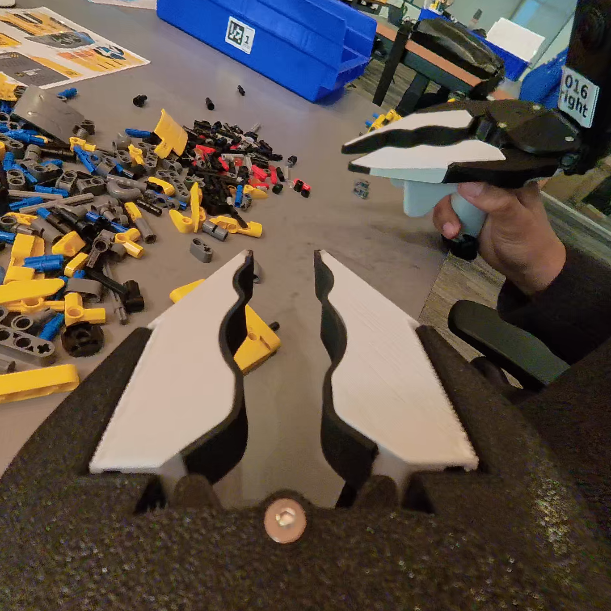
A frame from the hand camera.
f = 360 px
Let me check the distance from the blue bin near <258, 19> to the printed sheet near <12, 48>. They're about 29.5 centimeters apart.
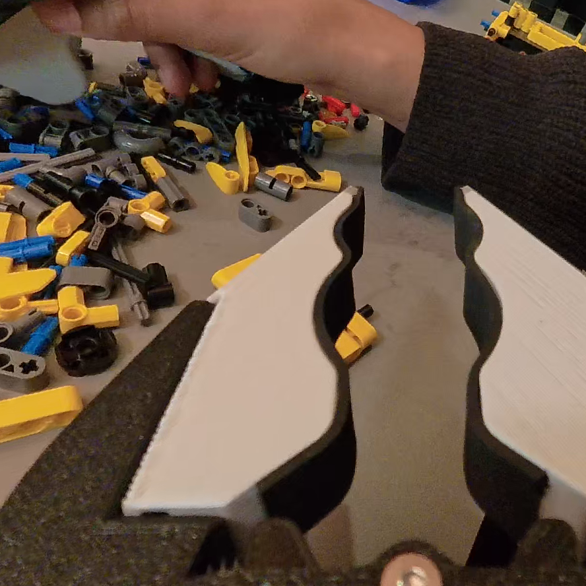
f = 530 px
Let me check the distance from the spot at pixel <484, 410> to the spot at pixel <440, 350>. They're about 13.5 centimeters apart.
